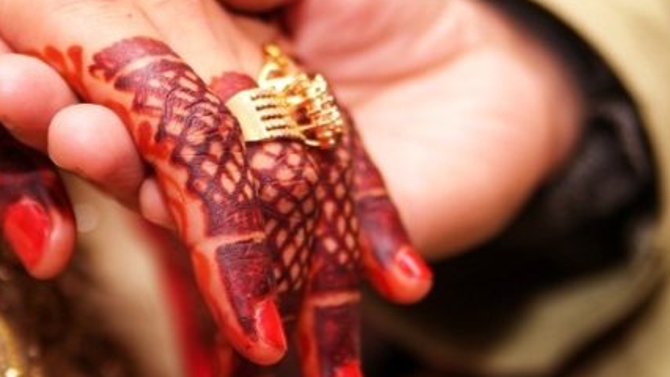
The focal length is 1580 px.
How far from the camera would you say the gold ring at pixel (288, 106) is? Approx. 0.331 m
